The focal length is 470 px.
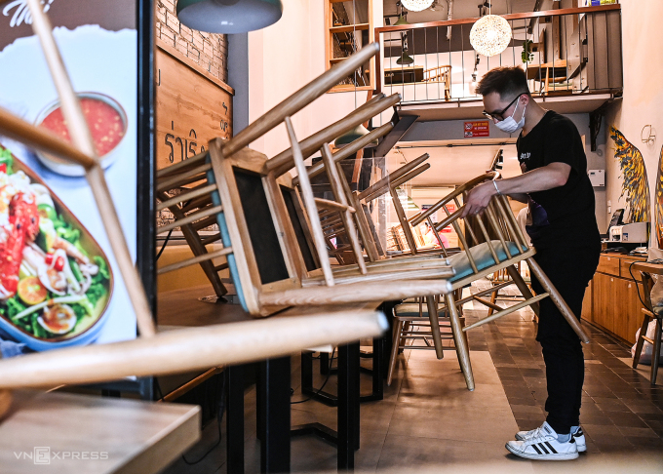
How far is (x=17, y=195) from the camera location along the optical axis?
29.4 inches

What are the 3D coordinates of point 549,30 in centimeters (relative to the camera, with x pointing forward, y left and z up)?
(1138, -526, 498)

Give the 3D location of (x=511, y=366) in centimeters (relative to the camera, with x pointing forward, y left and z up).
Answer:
(378, -144, -104)

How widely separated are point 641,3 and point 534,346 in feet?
13.8

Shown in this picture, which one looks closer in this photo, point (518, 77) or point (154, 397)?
point (154, 397)

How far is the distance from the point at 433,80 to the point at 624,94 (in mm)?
5897

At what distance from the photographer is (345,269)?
4.65 feet

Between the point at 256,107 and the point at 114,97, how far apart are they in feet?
14.8

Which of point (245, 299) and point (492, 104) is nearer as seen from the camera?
point (245, 299)

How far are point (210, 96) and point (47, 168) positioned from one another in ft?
12.8

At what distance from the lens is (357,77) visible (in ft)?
29.3

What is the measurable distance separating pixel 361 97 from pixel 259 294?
24.1ft

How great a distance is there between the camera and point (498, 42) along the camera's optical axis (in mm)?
6773

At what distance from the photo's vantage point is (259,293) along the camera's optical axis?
0.97m

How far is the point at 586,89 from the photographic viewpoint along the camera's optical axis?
21.6 ft

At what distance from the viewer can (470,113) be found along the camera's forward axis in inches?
302

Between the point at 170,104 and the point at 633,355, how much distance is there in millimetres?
4256

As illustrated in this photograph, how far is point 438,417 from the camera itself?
2.62 m

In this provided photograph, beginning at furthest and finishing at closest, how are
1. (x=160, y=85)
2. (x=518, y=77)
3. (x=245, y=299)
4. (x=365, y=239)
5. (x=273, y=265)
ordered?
(x=160, y=85), (x=518, y=77), (x=365, y=239), (x=273, y=265), (x=245, y=299)

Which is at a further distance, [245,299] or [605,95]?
[605,95]

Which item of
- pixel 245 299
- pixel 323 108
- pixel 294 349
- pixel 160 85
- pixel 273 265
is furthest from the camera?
pixel 323 108

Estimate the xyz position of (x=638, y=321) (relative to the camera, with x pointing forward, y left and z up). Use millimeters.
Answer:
(4164, -2710, -745)

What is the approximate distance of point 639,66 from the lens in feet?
18.4
